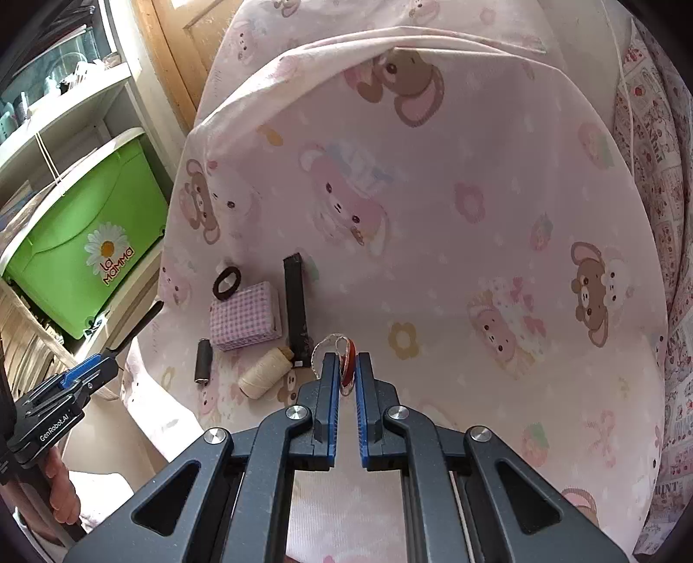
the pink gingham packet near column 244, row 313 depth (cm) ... 24
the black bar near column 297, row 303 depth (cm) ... 23
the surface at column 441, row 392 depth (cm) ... 17
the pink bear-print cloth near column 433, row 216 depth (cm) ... 16
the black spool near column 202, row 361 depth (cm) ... 24
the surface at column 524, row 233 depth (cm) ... 15
